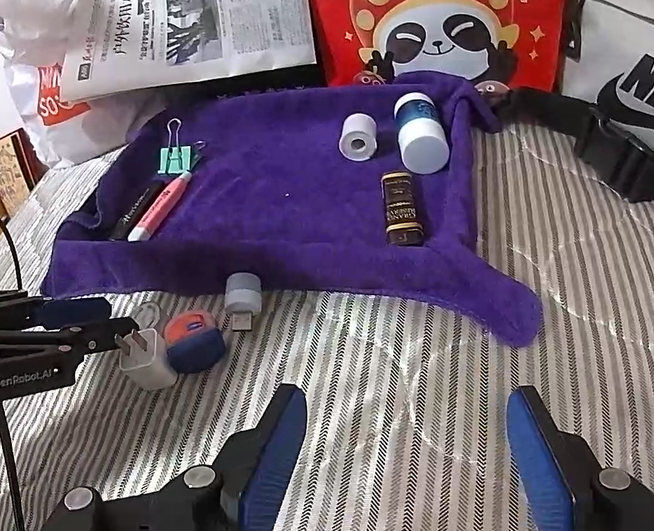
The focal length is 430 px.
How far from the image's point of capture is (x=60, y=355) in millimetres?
186

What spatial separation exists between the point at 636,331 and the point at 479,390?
0.101m

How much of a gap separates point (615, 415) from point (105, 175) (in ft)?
1.471

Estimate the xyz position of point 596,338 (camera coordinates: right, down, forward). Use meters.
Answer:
(0.147, 0.040, 0.202)

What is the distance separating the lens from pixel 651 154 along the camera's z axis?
0.236 m

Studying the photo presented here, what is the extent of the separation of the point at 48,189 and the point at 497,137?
55.2 cm

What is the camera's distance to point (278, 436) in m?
0.095

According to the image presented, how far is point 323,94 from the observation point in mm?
382

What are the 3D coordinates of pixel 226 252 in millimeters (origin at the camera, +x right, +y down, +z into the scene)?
(-62, -8, 261)

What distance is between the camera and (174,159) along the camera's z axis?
0.400 meters

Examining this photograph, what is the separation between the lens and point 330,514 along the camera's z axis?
0.585 ft

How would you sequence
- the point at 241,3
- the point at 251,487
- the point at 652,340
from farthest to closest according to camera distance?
the point at 241,3 → the point at 652,340 → the point at 251,487

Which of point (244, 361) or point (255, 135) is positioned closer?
point (244, 361)

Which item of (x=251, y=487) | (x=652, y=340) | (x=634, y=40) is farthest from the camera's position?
(x=634, y=40)

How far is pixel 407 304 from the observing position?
247 mm

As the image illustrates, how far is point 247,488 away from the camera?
75 mm

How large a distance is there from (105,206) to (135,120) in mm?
184

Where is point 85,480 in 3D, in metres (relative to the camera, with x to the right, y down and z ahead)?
(-0.157, 0.128, 0.214)

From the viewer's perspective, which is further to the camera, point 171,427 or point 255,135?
point 255,135

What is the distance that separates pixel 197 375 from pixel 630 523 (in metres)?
0.239

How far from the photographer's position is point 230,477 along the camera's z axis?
3.06 inches

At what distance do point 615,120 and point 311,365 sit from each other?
31.5cm

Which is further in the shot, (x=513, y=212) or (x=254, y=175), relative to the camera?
(x=254, y=175)
